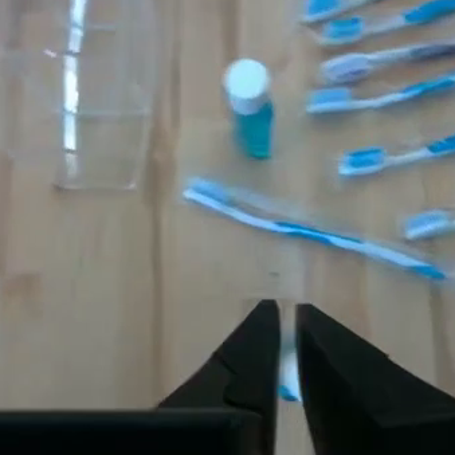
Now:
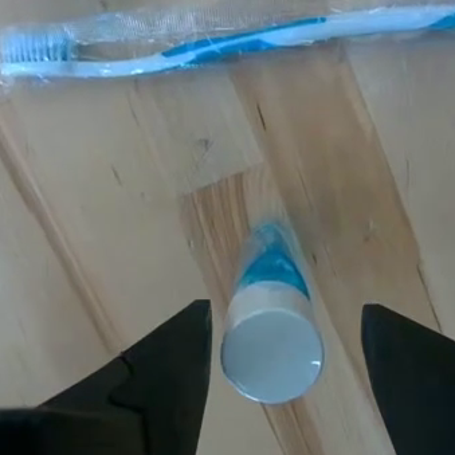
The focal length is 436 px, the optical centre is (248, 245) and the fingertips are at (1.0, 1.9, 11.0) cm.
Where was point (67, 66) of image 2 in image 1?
[223, 207]
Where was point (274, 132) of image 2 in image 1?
[314, 284]
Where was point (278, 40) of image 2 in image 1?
[335, 242]
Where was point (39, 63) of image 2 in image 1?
[208, 199]
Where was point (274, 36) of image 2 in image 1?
[334, 239]
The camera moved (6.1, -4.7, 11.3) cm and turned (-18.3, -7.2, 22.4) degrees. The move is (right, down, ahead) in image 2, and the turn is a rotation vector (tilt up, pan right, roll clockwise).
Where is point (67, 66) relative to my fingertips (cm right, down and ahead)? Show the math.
Match in image 1: (223, 207)
Lens distortion: small
Without the rotation = (223, 207) rotated by (18.3, 7.2, -22.4) degrees = (235, 64)
Disparity in x = 235 − 67 = 168 px
Pixels from centre = 235 − 248 = -13 px
Depth = (focal length × move right − pixels from centre × move ahead) / disparity = (436 × 6.1 − (-13) × 11.3) / 168 = (2659.6 − (-146.9)) / 168 = 2806.5 / 168 = 16.7 cm
Right of the camera = (x − centre x) × depth / focal length = (67 − 248) × 16.7 / 436 = -6.9 cm
Down from the camera = (y − centre y) × depth / focal length = (66 − 245) × 16.7 / 436 = -6.9 cm
Offset = (right, down, depth) − fingertips = (-6.9, -6.9, 16.7) − (1.0, 1.9, 11.0) = (-7.9, -8.8, 5.7) cm
Between the fingers? no
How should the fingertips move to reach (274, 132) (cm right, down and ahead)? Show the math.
Match in image 1: (314, 284)
Lens distortion: small
Without the rotation = (314, 284) rotated by (18.3, 7.2, -22.4) degrees = (356, 104)
Disparity in x = 356 − 274 = 82 px
Pixels from centre = 356 − 248 = 108 px
Depth = (focal length × move right − pixels from centre × move ahead) / disparity = (436 × 6.1 − 108 × 11.3) / 82 = (2659.6 − 1220.4) / 82 = 1439.2 / 82 = 17.6 cm
Right of the camera = (x − centre x) × depth / focal length = (274 − 248) × 17.6 / 436 = 1.0 cm
Down from the camera = (y − centre y) × depth / focal length = (132 − 245) × 17.6 / 436 = -4.6 cm
Offset = (right, down, depth) − fingertips = (1.0, -4.6, 17.6) − (1.0, 1.9, 11.0) = (0.0, -6.5, 6.6) cm
Between the fingers? no
